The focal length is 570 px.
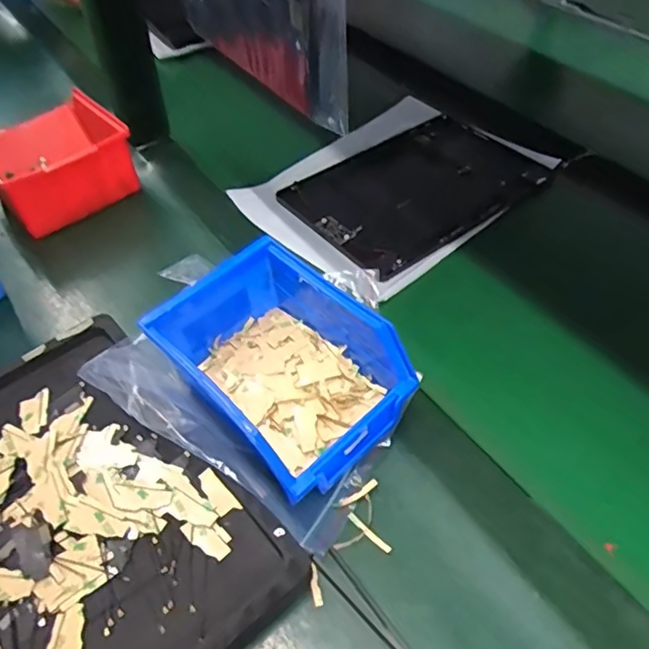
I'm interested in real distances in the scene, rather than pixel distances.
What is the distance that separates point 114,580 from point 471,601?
0.192 meters

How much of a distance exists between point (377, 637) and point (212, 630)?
0.084 metres

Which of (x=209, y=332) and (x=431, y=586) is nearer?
(x=431, y=586)

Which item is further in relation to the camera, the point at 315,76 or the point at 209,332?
the point at 209,332

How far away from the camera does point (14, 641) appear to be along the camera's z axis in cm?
29.7

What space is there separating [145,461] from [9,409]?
11.7 centimetres

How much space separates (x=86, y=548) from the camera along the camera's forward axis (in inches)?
12.67

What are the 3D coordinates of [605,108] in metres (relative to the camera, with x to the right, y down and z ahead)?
(0.491, -0.376, 0.990)

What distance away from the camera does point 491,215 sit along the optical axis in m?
0.535

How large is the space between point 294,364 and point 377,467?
0.279ft

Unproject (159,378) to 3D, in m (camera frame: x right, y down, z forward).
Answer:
(-0.112, 0.037, 0.389)

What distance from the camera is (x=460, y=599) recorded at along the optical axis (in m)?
0.300

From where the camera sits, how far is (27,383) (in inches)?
16.10

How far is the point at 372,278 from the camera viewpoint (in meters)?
0.453

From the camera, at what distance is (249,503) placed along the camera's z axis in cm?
32.1

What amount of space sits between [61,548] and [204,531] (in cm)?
8.1

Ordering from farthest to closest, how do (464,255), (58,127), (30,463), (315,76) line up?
(58,127) > (464,255) > (30,463) > (315,76)

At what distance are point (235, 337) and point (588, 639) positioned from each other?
276mm

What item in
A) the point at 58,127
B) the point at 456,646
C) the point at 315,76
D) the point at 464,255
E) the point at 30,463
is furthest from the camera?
the point at 58,127

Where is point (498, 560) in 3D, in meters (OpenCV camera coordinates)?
(0.096, 0.130, 0.313)

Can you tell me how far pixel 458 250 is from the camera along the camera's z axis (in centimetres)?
50.7

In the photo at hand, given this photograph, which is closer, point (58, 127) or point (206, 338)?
point (206, 338)

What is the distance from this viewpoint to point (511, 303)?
0.508m
